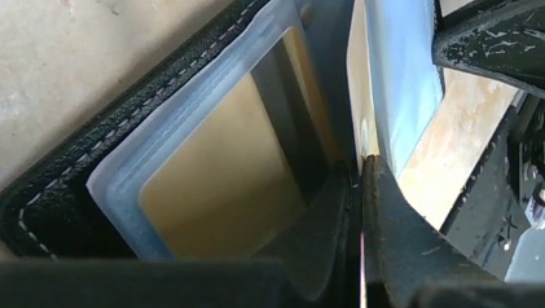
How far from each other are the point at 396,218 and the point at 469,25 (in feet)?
0.400

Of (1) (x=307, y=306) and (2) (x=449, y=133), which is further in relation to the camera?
(2) (x=449, y=133)

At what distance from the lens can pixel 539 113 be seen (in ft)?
1.235

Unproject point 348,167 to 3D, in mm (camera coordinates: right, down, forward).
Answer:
(20, 3, 141)

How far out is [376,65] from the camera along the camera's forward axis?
168 millimetres

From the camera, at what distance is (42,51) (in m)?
0.093

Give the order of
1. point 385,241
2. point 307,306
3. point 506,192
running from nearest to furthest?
point 307,306
point 385,241
point 506,192

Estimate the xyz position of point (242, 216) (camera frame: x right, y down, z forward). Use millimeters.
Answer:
(-6, 14, 130)

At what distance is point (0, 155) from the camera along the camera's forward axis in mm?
91

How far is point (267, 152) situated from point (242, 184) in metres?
0.010

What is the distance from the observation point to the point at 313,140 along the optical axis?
0.488ft

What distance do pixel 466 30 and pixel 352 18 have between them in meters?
0.066

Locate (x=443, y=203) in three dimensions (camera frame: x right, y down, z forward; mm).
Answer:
(84, 25, 268)

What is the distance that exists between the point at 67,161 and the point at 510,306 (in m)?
0.080

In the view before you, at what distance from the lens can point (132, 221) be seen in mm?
106

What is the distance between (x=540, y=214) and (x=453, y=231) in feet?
0.659

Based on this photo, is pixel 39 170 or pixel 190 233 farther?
pixel 190 233

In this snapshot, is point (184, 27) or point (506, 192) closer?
point (184, 27)

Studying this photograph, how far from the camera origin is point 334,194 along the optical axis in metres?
0.113

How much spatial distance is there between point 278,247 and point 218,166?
0.036m

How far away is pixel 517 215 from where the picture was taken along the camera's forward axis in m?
0.367

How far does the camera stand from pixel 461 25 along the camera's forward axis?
0.197 meters

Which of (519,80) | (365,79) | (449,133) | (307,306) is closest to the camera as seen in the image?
(307,306)
